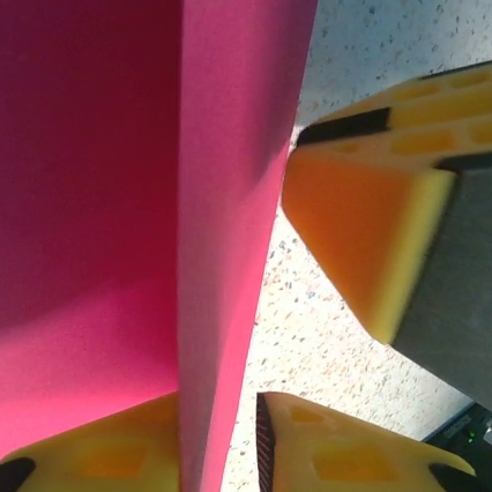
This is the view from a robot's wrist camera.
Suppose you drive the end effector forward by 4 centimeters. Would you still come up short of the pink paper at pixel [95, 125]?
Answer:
no
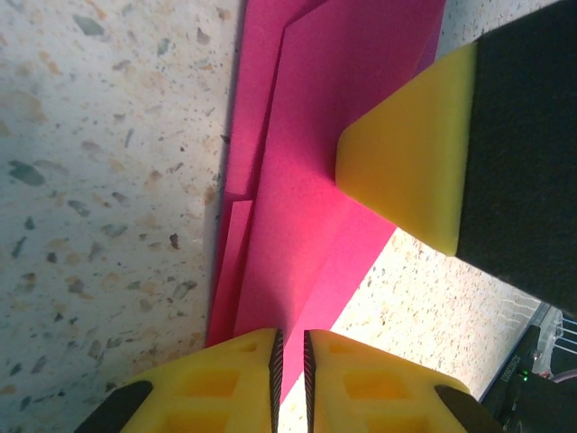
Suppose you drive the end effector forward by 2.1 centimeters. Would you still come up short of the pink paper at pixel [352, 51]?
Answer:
yes
